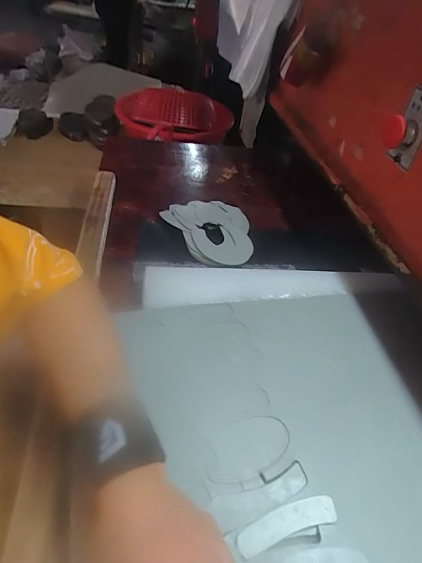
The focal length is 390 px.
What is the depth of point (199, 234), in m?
0.65
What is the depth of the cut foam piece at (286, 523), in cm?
30.8
